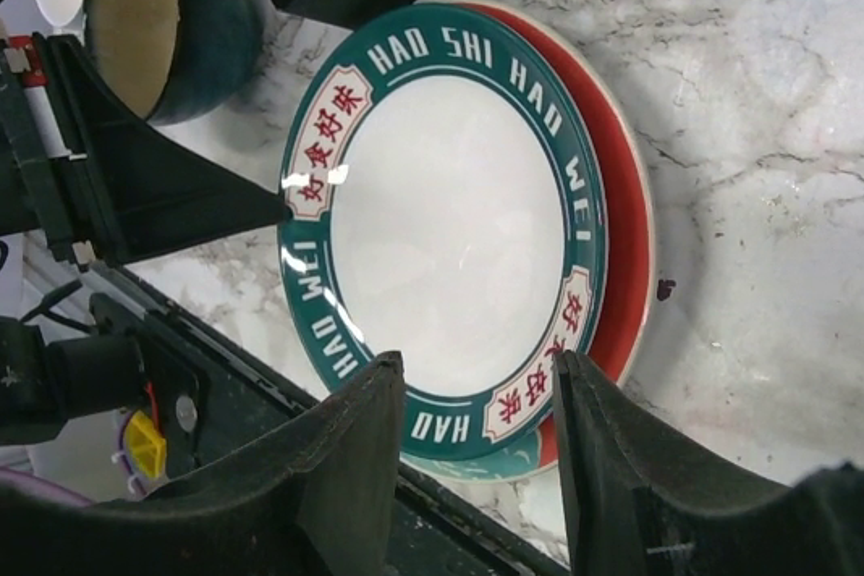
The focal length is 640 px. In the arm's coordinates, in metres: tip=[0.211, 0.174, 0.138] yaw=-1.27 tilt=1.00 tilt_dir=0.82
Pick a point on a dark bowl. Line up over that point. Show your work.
Dark bowl: at (172, 25)
Going straight down, the gripper lands at: (686, 316)
Offset right in the picture ≈ -0.251 m
Offset up in the picture ≈ 0.148 m
Picture right, in the arm's axes = (cos(yaw), sin(yaw)) = (cos(-1.27), sin(-1.27)) = (0.296, -0.955)
Picture up, in the arm's axes = (-sin(yaw), cos(yaw)) = (0.955, 0.296)
Move = offset right × picture right + offset up × picture up = -0.251 × (0.296, -0.955) + 0.148 × (0.955, 0.296) = (0.067, 0.284) m
Target = tip + move = (0.211, 0.174) + (0.067, 0.284) = (0.278, 0.458) m
Distance to move = √(0.067² + 0.284²) = 0.292 m
Lined up before the move (within 0.02 m)? 0.292 ≥ 0.02, so no
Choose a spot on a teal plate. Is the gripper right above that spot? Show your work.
Teal plate: at (442, 240)
Going straight down, the gripper lands at: (686, 316)
Offset right in the picture ≈ -0.112 m
Offset up in the picture ≈ 0.032 m
Picture right, in the arm's axes = (cos(yaw), sin(yaw)) = (cos(-1.27), sin(-1.27)) = (0.296, -0.955)
Picture up, in the arm's axes = (-sin(yaw), cos(yaw)) = (0.955, 0.296)
Move = offset right × picture right + offset up × picture up = -0.112 × (0.296, -0.955) + 0.032 × (0.955, 0.296) = (-0.003, 0.116) m
Target = tip + move = (0.211, 0.174) + (-0.003, 0.116) = (0.208, 0.290) m
Distance to move = √((-0.003)² + 0.116²) = 0.116 m
Lined up (within 0.02 m)? 0.116 ≥ 0.02, so no
